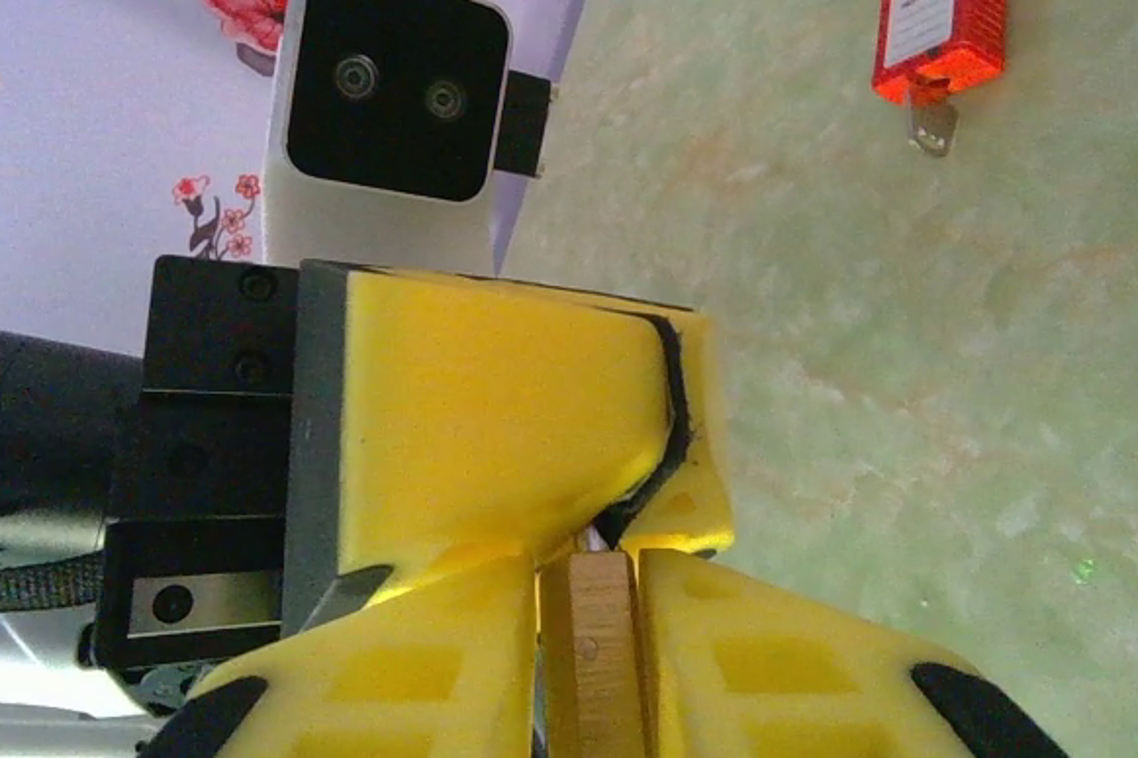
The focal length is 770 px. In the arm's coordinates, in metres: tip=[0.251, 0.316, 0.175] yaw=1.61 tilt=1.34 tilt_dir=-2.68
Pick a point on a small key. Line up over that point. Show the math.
Small key: at (933, 130)
Where the gripper would land: (585, 590)
Error right in the image: about -0.005 m (as if seen from straight overhead; perspective puts the point's pixel right of the landing spot)
Error up in the image: about 0.169 m
Image right, in the arm's axes = (cos(yaw), sin(yaw)) = (cos(1.61), sin(1.61)) = (-0.039, 0.999)
Image up, in the arm's axes = (-sin(yaw), cos(yaw)) = (-0.999, -0.039)
Move = error right * image right + error up * image up = -0.005 * (-0.039, 0.999) + 0.169 * (-0.999, -0.039) = (-0.169, -0.012) m
New position = tip + move = (0.251, 0.316) + (-0.169, -0.012) = (0.082, 0.304) m
Length of the move = sqrt((-0.169)^2 + (-0.012)^2) = 0.169 m
Lined up before the move (within 0.02 m)? 0.169 >= 0.02, so no
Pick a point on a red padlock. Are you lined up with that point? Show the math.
Red padlock: at (945, 16)
Where the gripper would land: (585, 590)
Error right in the image: about 0.020 m
Error up in the image: about 0.194 m
Image right, in the arm's axes = (cos(yaw), sin(yaw)) = (cos(1.61), sin(1.61)) = (-0.039, 0.999)
Image up, in the arm's axes = (-sin(yaw), cos(yaw)) = (-0.999, -0.039)
Move = error right * image right + error up * image up = 0.020 * (-0.039, 0.999) + 0.194 * (-0.999, -0.039) = (-0.195, 0.012) m
New position = tip + move = (0.251, 0.316) + (-0.195, 0.012) = (0.056, 0.328) m
Length of the move = sqrt((-0.195)^2 + 0.012^2) = 0.195 m
Lined up (within 0.02 m)? 0.195 >= 0.02, so no
